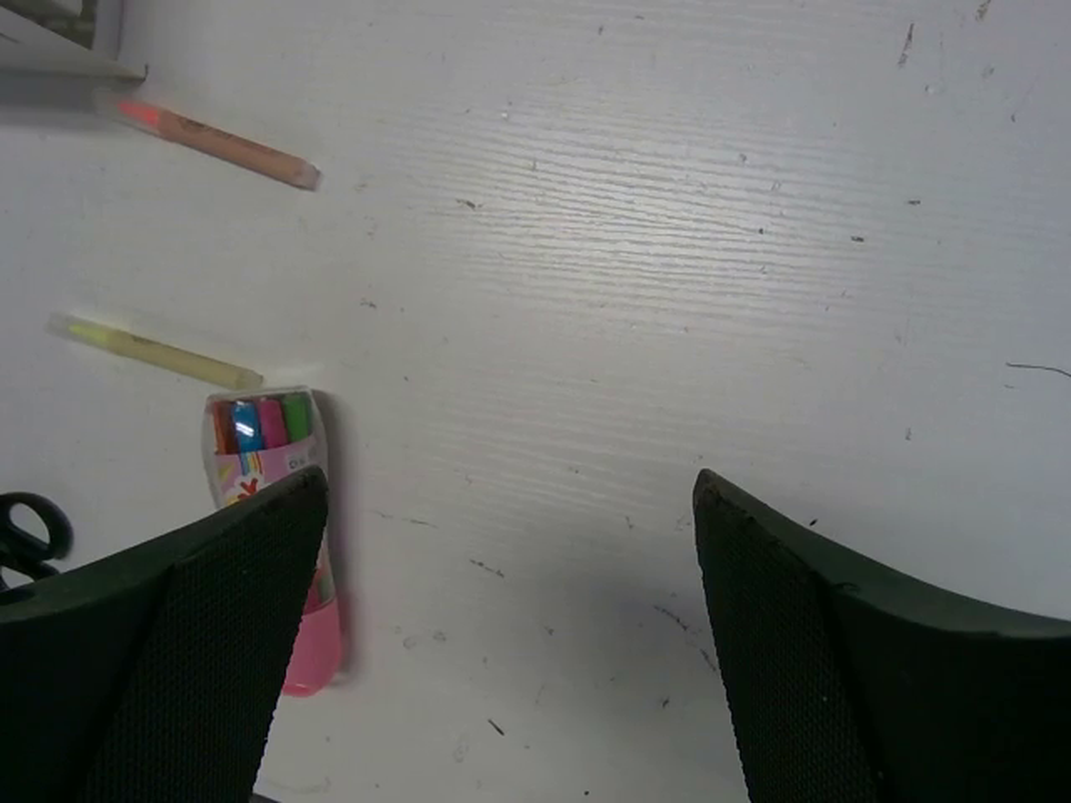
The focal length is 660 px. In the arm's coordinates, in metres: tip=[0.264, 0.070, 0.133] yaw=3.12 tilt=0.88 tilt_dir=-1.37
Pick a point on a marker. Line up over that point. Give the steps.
Marker: at (246, 427)
Spot straight below the gripper: (597, 441)
Offset right in the image ≈ -0.133 m
Offset up in the image ≈ 0.005 m
Image right, in the arm's axes = (cos(yaw), sin(yaw)) = (cos(3.12), sin(3.12)) = (-1.000, 0.022)
Image up, in the arm's axes = (-sin(yaw), cos(yaw)) = (-0.022, -1.000)
Move = offset right * image right + offset up * image up = -0.133 * (-1.000, 0.022) + 0.005 * (-0.022, -1.000) = (0.133, -0.008) m
Goal = tip + move = (0.264, 0.070) + (0.133, -0.008) = (0.397, 0.062) m
Length of the move = sqrt(0.133^2 + (-0.008)^2) = 0.133 m
Lined up to begin with (within 0.02 m)? 0.133 >= 0.02, so no
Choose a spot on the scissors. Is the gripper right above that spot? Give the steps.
Scissors: at (24, 552)
Spot straight below the gripper: (597, 441)
Offset right in the image ≈ -0.303 m
Offset up in the image ≈ -0.067 m
Image right, in the arm's axes = (cos(yaw), sin(yaw)) = (cos(3.12), sin(3.12)) = (-1.000, 0.022)
Image up, in the arm's axes = (-sin(yaw), cos(yaw)) = (-0.022, -1.000)
Move = offset right * image right + offset up * image up = -0.303 * (-1.000, 0.022) + (-0.067) * (-0.022, -1.000) = (0.304, 0.060) m
Goal = tip + move = (0.264, 0.070) + (0.304, 0.060) = (0.568, 0.130) m
Length of the move = sqrt(0.304^2 + 0.060^2) = 0.310 m
Lined up (within 0.02 m)? 0.310 >= 0.02, so no
